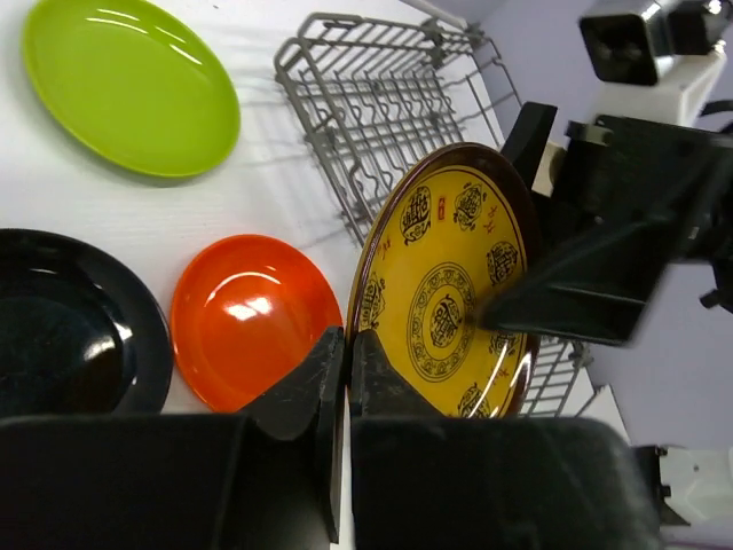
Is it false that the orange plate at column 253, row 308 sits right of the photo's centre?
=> Yes.
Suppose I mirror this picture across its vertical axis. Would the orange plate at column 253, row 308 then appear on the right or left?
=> Right.
